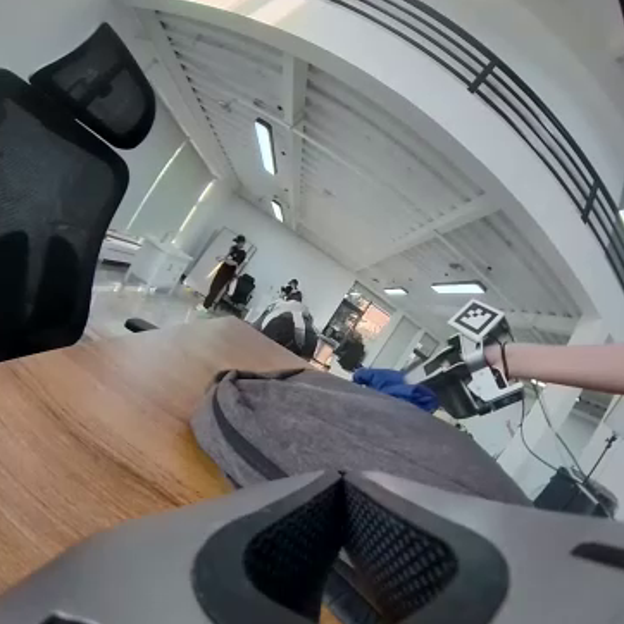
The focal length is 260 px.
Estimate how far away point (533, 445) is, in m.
1.937
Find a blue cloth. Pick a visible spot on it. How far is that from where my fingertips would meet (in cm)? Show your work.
Where the fingertips would meet: at (355, 461), depth ≈ 11.0 cm
Blue cloth: at (386, 381), depth ≈ 44.0 cm
Forward = object depth - fingertip depth = 44.0 - 11.0 = 33.0 cm
Right of the fingertips ≈ 7.7 cm
Down from the fingertips ≈ 1.6 cm
Straight-line distance = √(forward² + right² + down²) = √(33.0² + 7.7² + 1.6²) = 33.9 cm
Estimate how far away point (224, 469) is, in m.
0.211
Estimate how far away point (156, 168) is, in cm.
321.6
